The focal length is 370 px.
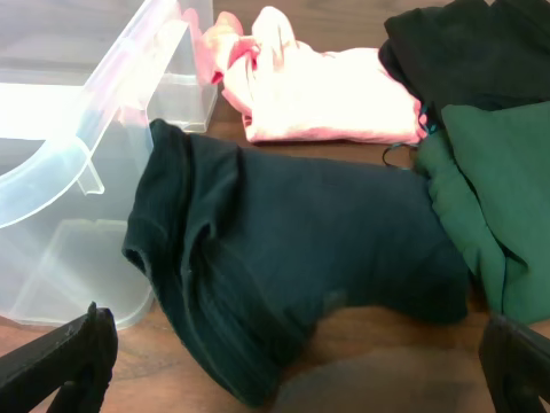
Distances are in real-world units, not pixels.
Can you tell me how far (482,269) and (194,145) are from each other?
0.164 metres

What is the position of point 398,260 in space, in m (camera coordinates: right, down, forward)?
(0.067, 0.030, 0.198)

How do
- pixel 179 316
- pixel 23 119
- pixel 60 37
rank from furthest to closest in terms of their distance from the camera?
pixel 60 37, pixel 23 119, pixel 179 316

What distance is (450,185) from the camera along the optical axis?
196mm

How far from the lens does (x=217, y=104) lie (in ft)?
1.111

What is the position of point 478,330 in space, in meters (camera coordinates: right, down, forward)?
(0.118, 0.072, 0.208)

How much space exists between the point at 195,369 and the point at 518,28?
363 mm

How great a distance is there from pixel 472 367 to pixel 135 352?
7.28 inches

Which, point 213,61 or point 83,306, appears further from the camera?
point 213,61

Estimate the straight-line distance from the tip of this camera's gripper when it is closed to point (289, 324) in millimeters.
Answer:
95

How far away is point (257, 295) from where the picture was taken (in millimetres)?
186

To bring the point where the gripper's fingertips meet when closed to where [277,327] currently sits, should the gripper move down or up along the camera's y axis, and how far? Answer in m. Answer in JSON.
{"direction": "down", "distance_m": 0.026}

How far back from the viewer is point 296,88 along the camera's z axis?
281mm

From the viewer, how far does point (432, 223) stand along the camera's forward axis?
20.2cm

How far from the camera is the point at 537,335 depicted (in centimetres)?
7.5

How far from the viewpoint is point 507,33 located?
0.987 ft

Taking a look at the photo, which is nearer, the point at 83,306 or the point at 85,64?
the point at 83,306

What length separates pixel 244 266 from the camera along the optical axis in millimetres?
190

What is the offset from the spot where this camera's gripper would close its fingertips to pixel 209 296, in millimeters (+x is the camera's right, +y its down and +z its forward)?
(-37, 9, 86)

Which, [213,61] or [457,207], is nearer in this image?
[457,207]

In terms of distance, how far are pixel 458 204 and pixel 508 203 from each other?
2.4 cm

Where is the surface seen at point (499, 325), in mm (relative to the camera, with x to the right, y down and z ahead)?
(53, 28, 85)

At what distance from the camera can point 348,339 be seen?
20.9 cm

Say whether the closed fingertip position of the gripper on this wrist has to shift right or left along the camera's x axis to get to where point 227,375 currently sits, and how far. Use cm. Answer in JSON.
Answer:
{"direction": "left", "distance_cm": 2.8}

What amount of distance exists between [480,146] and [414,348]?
0.383 ft

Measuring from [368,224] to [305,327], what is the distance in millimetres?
64

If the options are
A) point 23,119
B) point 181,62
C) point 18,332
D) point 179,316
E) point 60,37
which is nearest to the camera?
point 179,316
